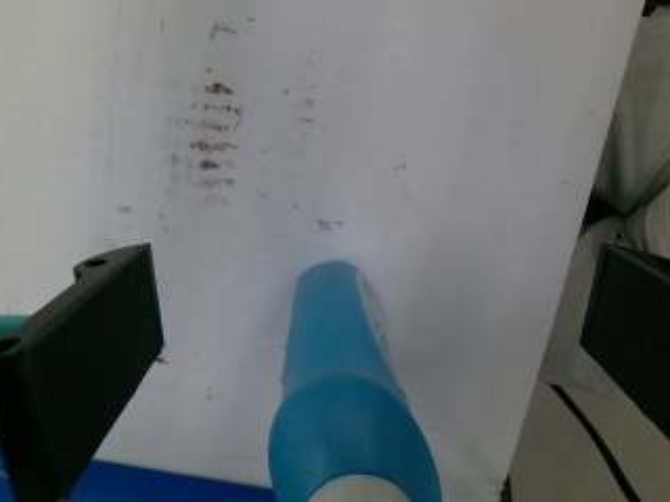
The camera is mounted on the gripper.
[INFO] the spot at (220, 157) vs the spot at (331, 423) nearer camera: The spot at (331, 423)
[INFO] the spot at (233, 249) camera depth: 29.2 cm
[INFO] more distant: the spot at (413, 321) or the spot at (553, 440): The spot at (553, 440)
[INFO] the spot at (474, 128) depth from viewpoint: 27.8 cm
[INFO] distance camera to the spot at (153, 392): 31.1 cm
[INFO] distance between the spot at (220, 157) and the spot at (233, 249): 5.8 cm
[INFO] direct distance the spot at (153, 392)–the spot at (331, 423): 21.8 cm
